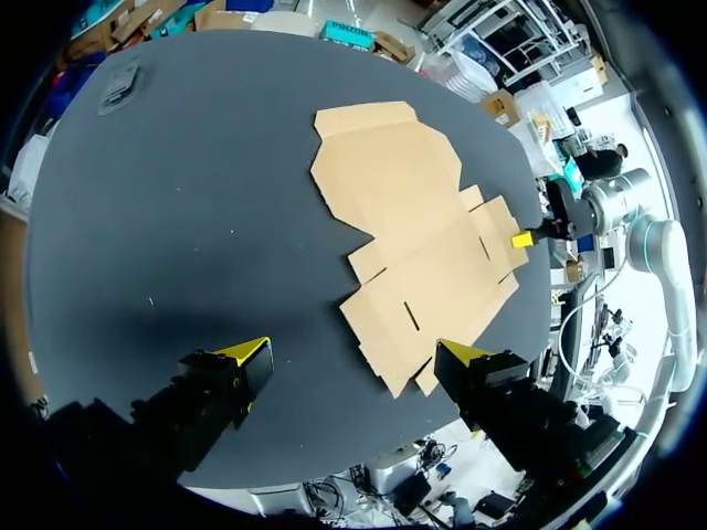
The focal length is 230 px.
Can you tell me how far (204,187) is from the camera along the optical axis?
0.637 ft

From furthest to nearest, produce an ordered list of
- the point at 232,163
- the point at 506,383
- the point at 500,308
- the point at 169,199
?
the point at 500,308 > the point at 232,163 > the point at 169,199 > the point at 506,383

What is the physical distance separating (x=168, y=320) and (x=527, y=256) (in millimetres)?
659

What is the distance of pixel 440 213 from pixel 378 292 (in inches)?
6.06

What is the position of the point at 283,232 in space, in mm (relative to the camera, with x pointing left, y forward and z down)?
(72, 226, -27)

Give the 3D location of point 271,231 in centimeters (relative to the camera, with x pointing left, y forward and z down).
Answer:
(8.4, 22.0, -2.8)

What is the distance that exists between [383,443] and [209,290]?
0.289m

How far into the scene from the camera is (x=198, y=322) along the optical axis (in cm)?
17.9

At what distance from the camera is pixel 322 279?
23.8 cm

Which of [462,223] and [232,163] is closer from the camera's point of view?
[232,163]

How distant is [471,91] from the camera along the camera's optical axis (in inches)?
51.90

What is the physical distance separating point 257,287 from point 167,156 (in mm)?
184

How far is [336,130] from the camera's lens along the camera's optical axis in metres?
0.264

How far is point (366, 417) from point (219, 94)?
0.446 metres

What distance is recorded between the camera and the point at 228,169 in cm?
20.6

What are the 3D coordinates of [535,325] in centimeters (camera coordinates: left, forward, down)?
(-46.2, 45.1, 17.0)

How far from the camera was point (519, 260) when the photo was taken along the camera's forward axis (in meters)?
0.401

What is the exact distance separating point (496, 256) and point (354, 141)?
313 millimetres

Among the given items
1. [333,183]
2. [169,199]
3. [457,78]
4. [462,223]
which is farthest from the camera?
[457,78]

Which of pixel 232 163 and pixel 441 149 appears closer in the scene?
pixel 232 163

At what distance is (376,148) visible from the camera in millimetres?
284

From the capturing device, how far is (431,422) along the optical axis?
0.280 metres

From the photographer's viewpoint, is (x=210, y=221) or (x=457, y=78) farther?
(x=457, y=78)
